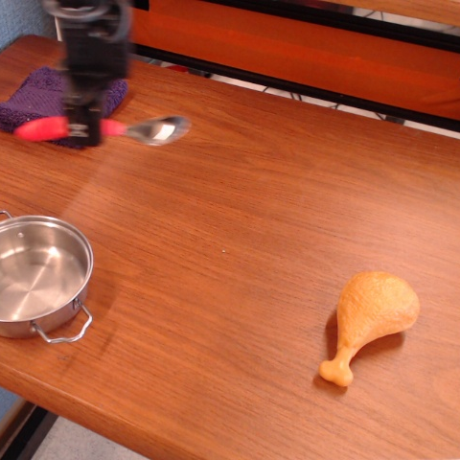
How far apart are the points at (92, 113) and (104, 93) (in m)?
0.042
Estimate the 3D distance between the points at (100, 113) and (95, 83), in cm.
2.5
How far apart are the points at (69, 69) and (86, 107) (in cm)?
2.9
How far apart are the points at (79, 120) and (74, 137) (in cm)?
4.4
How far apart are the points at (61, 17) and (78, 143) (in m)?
0.102
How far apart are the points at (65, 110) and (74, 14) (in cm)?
7.0
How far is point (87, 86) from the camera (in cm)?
39.9
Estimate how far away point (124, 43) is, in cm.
39.5
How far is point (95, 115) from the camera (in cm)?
42.2
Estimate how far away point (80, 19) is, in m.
0.377
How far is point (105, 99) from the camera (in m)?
0.460
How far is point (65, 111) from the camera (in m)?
0.420
